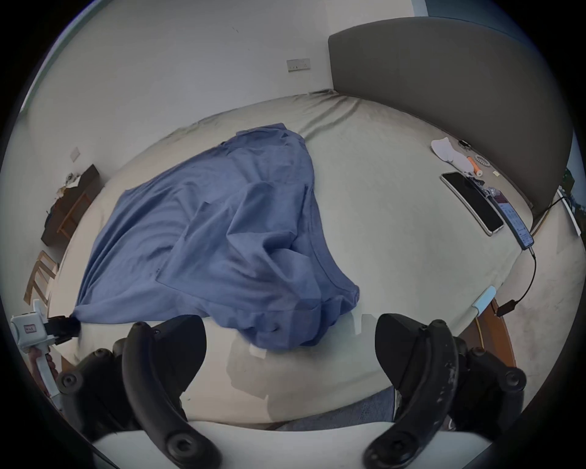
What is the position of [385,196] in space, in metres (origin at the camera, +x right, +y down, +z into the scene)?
(0.141, -0.059, 0.236)

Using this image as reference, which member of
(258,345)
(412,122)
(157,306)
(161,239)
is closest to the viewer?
(258,345)

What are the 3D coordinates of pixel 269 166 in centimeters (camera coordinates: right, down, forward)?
(-4.4, -12.9, 31.0)

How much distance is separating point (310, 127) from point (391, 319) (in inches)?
20.37

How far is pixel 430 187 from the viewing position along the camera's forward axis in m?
0.238

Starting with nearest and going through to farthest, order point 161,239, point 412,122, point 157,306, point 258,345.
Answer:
point 258,345
point 157,306
point 161,239
point 412,122

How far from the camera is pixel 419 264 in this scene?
0.163m

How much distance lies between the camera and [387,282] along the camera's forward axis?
0.522ft

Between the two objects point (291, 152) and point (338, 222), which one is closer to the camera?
point (338, 222)

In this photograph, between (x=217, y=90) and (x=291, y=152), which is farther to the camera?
(x=217, y=90)

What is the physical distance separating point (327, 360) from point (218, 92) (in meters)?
1.500

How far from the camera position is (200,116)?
99.9 cm

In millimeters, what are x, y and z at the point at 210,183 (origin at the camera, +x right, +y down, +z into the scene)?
(-170, -105, 319)

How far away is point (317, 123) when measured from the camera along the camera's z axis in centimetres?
47.5

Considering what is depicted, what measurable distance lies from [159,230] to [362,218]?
345mm

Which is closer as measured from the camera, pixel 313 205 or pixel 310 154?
pixel 313 205

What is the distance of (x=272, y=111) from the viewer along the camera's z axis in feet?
2.323

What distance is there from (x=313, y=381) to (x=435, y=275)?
169mm

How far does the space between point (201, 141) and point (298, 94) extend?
0.939m

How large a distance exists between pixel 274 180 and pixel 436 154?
1.326 feet

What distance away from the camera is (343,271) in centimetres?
17.6

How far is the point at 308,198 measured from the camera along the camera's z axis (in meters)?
0.240

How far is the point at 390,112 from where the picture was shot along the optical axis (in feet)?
1.804
